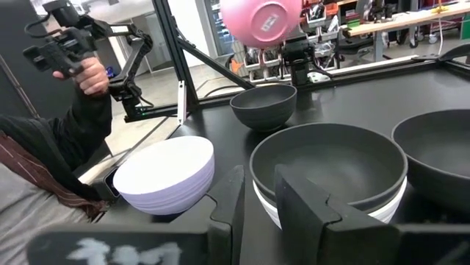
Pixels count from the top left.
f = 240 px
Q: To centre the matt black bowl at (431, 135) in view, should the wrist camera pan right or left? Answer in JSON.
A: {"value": "right"}
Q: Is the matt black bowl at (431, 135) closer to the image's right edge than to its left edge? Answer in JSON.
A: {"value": "yes"}
